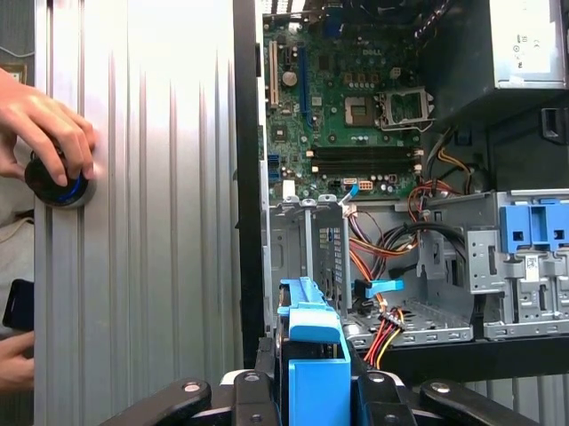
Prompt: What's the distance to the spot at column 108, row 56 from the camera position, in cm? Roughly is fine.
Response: In camera coordinates, the spot at column 108, row 56 has a depth of 47 centimetres.

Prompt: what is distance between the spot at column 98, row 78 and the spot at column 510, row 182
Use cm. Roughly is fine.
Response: The actual distance between the spot at column 98, row 78 and the spot at column 510, row 182 is close to 57 centimetres.

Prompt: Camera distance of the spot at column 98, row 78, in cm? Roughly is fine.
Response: The spot at column 98, row 78 appears at a camera distance of 47 centimetres.

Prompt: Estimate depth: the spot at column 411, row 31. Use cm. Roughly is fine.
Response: In this image, the depth of the spot at column 411, row 31 is roughly 49 centimetres.

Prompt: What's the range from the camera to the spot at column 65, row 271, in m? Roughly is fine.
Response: From the viewpoint of this photo, the spot at column 65, row 271 is 0.45 metres away.

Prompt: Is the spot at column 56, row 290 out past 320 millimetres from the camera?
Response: yes

